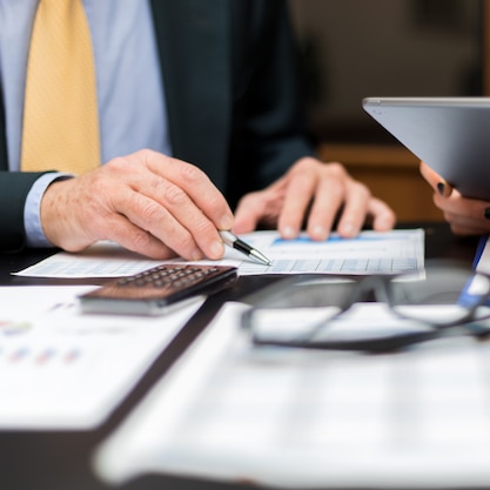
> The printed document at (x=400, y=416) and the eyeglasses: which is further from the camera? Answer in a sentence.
That's the eyeglasses.
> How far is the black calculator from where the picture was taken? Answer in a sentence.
The black calculator sits about 59.1 centimetres away.
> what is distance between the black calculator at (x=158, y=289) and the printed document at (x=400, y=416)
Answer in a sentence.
The distance is about 19.9 centimetres.
